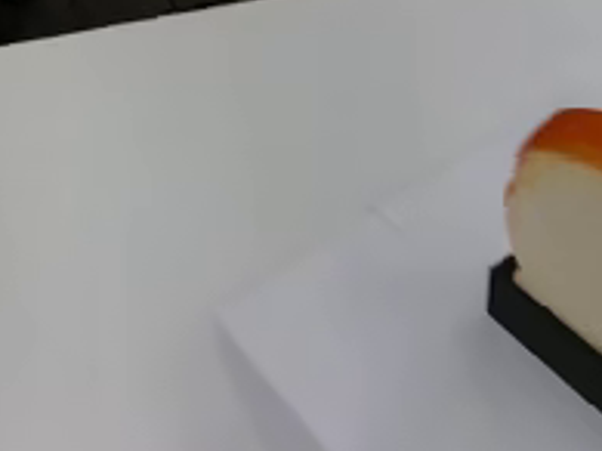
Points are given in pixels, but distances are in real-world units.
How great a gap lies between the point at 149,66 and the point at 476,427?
450 millimetres

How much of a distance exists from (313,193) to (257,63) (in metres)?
0.145

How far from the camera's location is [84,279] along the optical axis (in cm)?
60.2

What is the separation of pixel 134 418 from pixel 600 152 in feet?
1.098

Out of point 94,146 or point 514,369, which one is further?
point 94,146

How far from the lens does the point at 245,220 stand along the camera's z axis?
61.8 cm

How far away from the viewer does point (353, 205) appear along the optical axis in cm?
61.5

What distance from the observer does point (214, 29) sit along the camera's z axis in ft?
2.469

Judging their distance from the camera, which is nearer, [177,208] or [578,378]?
[578,378]

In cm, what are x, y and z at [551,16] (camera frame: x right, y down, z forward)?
(18.7, -15.7, 70.8)

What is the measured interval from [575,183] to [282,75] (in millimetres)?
426

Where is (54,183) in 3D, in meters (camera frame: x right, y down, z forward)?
(-0.176, -0.030, 0.662)

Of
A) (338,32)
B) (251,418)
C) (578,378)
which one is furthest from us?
(338,32)

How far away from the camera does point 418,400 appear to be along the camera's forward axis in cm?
39.2

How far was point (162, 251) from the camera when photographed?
2.002 feet

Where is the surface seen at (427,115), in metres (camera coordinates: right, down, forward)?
(0.089, -0.077, 0.659)

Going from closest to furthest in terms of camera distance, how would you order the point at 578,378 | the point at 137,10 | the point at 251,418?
the point at 578,378 < the point at 251,418 < the point at 137,10

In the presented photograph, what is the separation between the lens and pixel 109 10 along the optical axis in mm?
2224

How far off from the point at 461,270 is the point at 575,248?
4.07 inches

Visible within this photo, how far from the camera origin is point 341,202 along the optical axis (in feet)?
2.028

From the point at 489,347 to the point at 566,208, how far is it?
104 millimetres

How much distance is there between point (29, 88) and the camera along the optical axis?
73.3 centimetres

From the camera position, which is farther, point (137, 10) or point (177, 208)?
point (137, 10)
